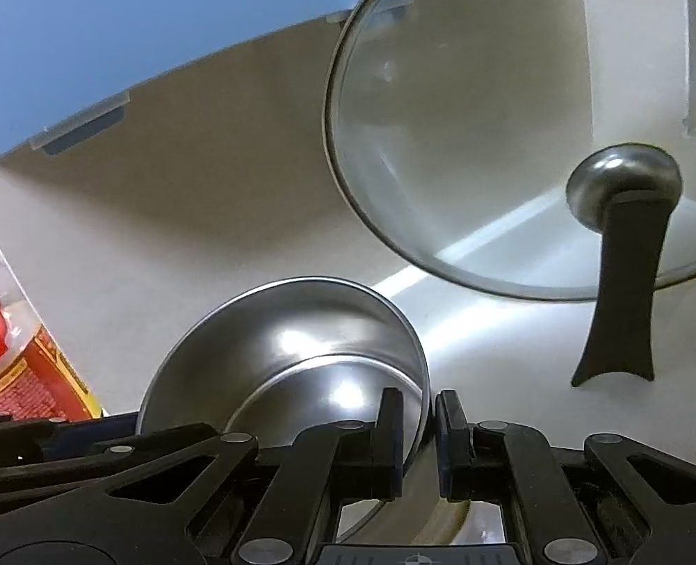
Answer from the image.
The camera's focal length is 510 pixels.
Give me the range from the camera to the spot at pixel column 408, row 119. ~369 millimeters
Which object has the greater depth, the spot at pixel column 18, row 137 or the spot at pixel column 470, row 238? The spot at pixel column 470, row 238
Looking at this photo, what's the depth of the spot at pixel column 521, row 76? ~413 millimeters
